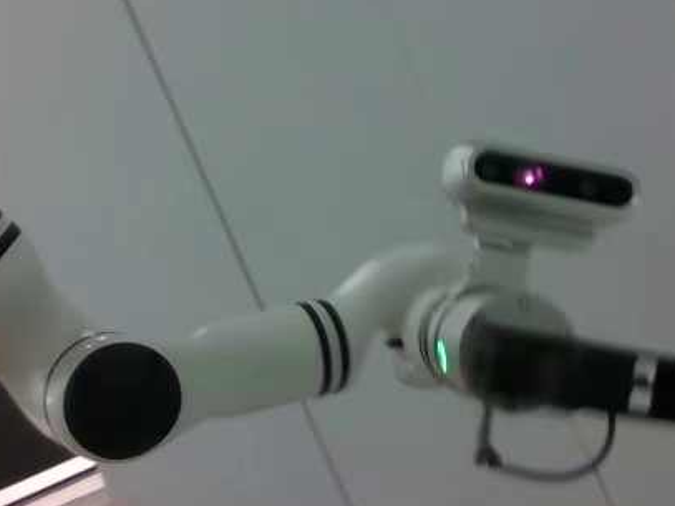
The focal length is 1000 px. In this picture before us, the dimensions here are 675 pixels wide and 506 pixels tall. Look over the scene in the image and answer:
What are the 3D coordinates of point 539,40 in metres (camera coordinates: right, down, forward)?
(0.269, -0.283, 1.334)

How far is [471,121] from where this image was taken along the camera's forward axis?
4.490ft

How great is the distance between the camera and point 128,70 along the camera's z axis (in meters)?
1.489

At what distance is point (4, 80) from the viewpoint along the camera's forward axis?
1540mm

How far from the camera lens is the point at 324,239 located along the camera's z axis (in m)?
1.442

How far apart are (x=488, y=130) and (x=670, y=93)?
0.779 feet

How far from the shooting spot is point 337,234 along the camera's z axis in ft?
4.711

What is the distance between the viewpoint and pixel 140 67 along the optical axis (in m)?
1.483

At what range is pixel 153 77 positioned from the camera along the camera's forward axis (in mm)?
1480

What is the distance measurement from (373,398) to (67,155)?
596 mm

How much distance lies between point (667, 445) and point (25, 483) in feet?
13.705

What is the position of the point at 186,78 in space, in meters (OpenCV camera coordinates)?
(-0.221, -0.255, 1.465)

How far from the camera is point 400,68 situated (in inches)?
54.55

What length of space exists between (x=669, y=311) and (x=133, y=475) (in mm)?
870

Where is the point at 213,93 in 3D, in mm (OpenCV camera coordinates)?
(-181, -232, 1458)

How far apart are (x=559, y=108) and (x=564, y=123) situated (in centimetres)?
2.1

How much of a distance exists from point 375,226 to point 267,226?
0.528 ft

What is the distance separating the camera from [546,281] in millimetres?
1388
